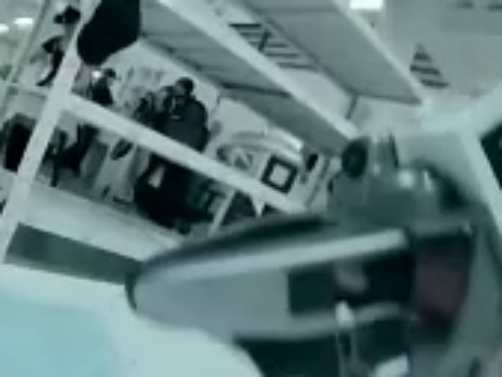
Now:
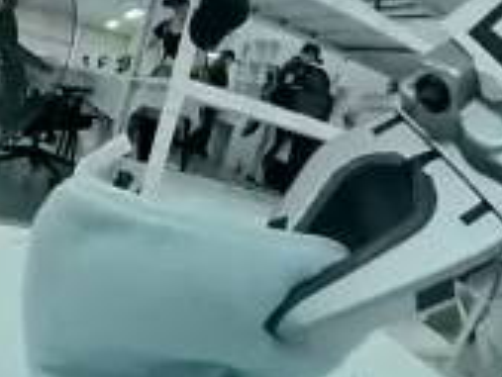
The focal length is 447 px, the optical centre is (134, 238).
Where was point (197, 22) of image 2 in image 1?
[85, 35]
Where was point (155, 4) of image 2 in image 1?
[47, 15]
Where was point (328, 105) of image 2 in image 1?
[203, 137]
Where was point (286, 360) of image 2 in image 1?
moved
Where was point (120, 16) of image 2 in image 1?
[9, 21]
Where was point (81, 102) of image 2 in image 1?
out of view
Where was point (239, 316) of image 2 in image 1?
moved
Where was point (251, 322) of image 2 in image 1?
moved
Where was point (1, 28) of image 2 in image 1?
out of view
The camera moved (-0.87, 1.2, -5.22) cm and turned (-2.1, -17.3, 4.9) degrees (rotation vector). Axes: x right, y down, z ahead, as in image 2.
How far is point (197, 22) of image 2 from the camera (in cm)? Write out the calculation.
Same point in image 1: (85, 35)
Lens distortion: too large to triangulate
Depth ≈ 119.7 cm
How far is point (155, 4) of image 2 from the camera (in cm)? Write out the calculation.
Same point in image 1: (47, 15)
Lens distortion: too large to triangulate
Depth ≈ 169.8 cm
